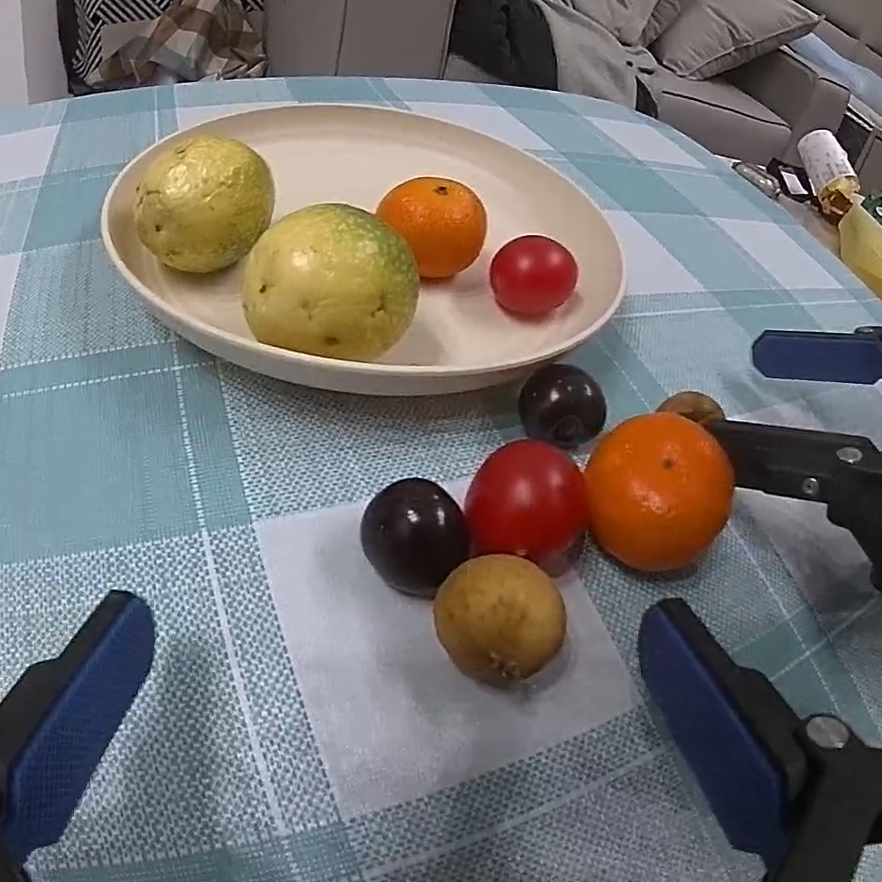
From the lens, the small orange at 657,476 is about 138 mm away.
The estimated depth of the cream plate from the camera is 278 mm.
From where the picture was taken, the red tomato at 529,494 is about 135 mm away.
